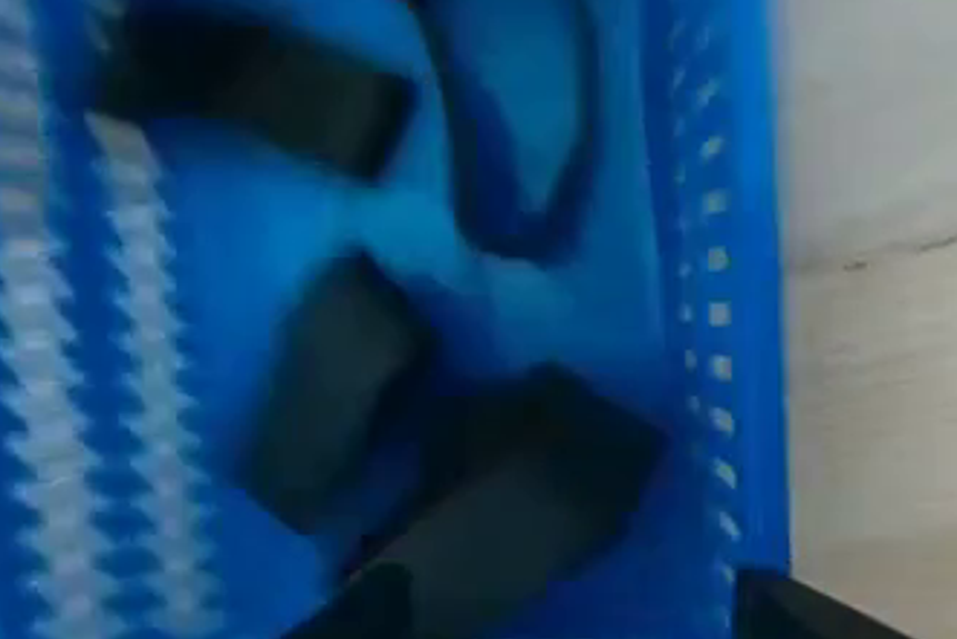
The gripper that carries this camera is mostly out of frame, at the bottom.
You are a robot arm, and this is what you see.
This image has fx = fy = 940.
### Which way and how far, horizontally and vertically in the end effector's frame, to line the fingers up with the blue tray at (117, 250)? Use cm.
8.0 centimeters left, 2.9 centimeters up.

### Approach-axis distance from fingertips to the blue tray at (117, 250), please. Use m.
Roughly 0.078 meters.

